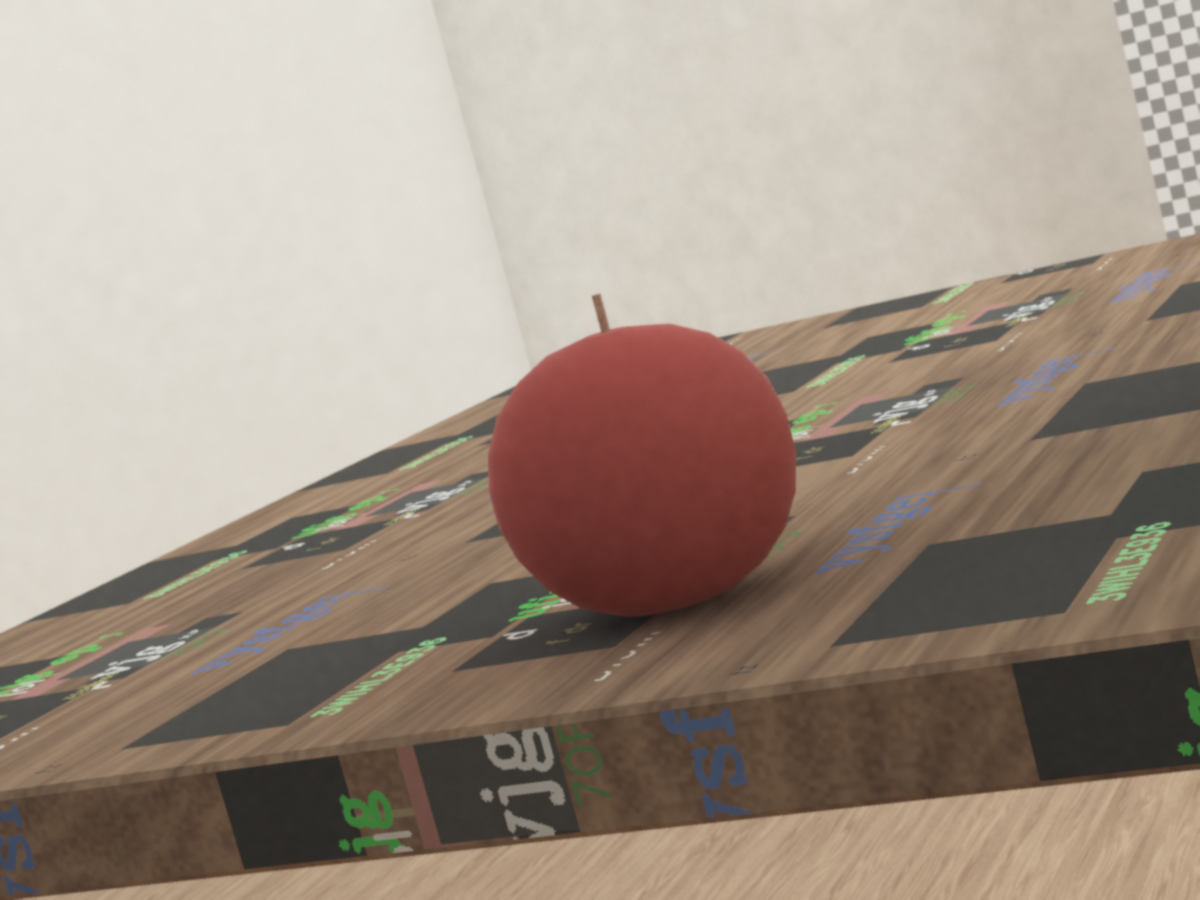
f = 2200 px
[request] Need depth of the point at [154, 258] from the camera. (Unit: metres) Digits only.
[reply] 3.84
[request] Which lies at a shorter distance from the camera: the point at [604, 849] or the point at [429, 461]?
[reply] point at [429, 461]
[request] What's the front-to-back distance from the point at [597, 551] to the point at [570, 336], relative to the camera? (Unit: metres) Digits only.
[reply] 3.90
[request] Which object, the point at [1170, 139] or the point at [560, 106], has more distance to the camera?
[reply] point at [560, 106]
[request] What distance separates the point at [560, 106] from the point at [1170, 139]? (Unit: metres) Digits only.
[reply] 1.38
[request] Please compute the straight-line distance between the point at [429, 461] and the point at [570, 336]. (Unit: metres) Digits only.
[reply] 3.43
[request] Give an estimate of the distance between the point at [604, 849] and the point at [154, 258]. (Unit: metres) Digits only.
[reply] 1.55
